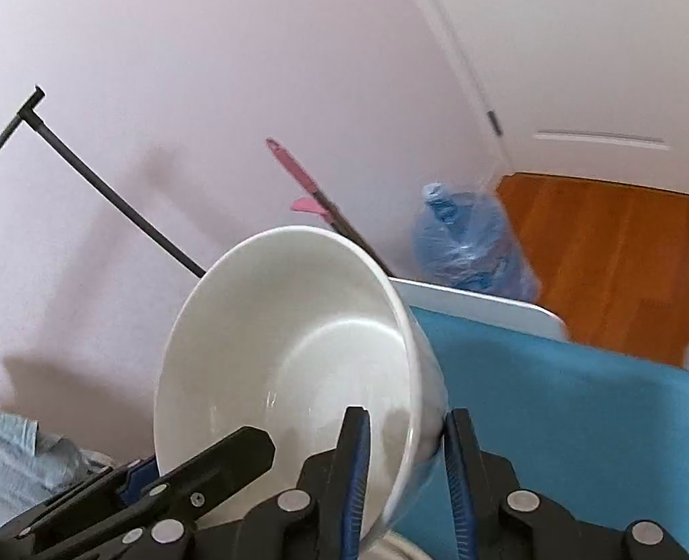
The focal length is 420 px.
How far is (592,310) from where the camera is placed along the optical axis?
0.89m

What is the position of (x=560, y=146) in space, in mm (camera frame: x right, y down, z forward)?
(639, -422, 1099)

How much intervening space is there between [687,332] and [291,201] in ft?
3.06

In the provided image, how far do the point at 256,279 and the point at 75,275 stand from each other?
0.61m

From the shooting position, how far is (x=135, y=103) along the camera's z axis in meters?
0.61

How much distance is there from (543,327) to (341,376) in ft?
0.58

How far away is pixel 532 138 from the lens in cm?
114.4

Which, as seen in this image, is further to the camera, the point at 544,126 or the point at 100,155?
the point at 544,126

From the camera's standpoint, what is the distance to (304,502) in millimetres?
67

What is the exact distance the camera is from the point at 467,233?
85.4 centimetres

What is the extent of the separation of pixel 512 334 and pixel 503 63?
0.99 m

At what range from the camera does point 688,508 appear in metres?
0.14

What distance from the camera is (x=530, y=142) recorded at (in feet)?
3.82

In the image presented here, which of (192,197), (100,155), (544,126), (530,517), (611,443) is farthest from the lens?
(544,126)

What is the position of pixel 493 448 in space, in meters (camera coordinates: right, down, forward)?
(0.095, 0.109, 0.242)

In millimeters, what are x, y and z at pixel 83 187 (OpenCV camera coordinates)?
(-437, -159, 580)

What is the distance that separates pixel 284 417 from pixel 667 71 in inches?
42.32

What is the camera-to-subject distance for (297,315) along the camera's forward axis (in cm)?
15.4

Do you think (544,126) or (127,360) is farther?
(544,126)

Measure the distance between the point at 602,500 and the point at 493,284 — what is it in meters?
0.72

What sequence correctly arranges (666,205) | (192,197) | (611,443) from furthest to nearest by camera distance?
1. (666,205)
2. (192,197)
3. (611,443)

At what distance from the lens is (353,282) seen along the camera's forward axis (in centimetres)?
14.0

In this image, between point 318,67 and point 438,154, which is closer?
point 318,67
